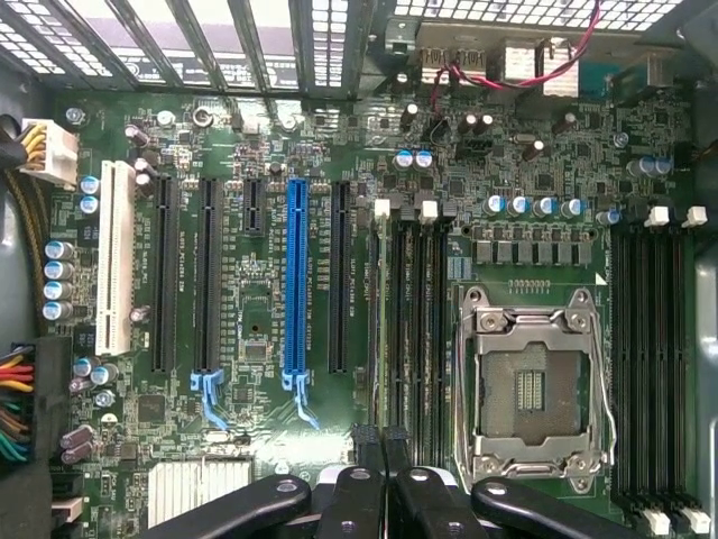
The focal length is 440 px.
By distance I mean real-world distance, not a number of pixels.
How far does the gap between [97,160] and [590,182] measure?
247 mm

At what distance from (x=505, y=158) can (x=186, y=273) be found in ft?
0.554

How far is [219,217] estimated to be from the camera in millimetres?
209

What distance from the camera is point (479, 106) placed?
0.225 metres

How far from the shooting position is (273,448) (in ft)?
0.694

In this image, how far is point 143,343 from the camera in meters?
0.208

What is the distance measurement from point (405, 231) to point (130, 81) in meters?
0.147

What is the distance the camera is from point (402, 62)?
0.689 feet

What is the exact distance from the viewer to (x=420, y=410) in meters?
0.216

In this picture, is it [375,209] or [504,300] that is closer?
[375,209]

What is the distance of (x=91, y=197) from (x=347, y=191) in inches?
4.64

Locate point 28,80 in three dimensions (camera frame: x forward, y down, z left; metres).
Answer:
(0.198, -0.088, 0.150)

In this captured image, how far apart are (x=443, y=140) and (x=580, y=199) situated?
0.255 feet

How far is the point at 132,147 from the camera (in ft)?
0.691

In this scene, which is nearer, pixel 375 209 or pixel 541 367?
pixel 375 209

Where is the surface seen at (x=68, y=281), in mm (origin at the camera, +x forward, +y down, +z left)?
(205, 3, 135)

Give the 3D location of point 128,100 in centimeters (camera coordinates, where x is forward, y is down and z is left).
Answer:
(21.2, -8.4, 11.1)

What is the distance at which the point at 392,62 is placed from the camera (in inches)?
8.27

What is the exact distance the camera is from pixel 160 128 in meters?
0.213

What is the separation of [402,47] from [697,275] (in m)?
0.194
